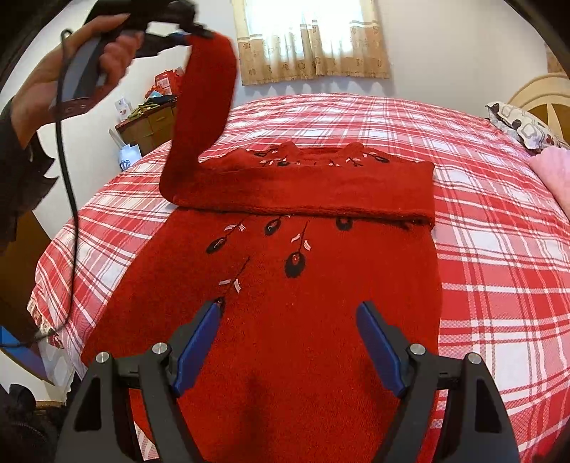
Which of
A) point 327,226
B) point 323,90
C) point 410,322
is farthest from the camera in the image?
point 323,90

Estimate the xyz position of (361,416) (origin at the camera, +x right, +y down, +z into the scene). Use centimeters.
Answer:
(4.7, 10.9, 10.2)

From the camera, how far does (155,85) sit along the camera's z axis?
1.595 meters

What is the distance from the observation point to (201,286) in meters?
0.203

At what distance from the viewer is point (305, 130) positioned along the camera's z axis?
512 millimetres

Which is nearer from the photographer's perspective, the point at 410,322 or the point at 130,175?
the point at 410,322

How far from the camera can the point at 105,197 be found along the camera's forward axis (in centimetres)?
47.0

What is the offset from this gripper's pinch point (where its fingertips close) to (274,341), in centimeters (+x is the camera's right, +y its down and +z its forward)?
(-1.0, 3.6, 2.4)

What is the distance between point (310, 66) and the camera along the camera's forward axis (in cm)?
150.2

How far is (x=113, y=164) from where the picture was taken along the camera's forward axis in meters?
1.553

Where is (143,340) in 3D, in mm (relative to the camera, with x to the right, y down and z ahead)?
(-140, 93, 166)

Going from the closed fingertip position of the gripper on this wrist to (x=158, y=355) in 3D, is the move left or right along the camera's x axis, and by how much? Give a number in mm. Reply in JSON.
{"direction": "left", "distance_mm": 49}

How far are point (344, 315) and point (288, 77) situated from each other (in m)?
2.268

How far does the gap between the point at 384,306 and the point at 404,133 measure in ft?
1.620

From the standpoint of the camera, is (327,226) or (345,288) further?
(327,226)

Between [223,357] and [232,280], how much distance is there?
7.6 centimetres

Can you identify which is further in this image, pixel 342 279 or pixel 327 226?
pixel 327 226

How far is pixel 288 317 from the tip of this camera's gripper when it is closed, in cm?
4.3

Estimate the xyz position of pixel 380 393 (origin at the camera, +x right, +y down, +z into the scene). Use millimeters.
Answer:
(62, 97, 111)

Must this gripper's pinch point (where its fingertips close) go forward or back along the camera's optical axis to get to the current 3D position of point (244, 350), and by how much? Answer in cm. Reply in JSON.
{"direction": "forward", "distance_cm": 2.2}

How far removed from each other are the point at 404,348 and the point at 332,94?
1347mm

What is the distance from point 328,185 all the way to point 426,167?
0.171 meters

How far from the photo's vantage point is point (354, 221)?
9.21 inches

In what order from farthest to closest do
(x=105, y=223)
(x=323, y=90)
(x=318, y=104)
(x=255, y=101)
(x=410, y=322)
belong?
(x=323, y=90)
(x=255, y=101)
(x=318, y=104)
(x=105, y=223)
(x=410, y=322)

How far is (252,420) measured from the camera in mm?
111

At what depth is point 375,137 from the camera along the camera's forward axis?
42.8 centimetres

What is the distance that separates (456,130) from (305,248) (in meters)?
0.706
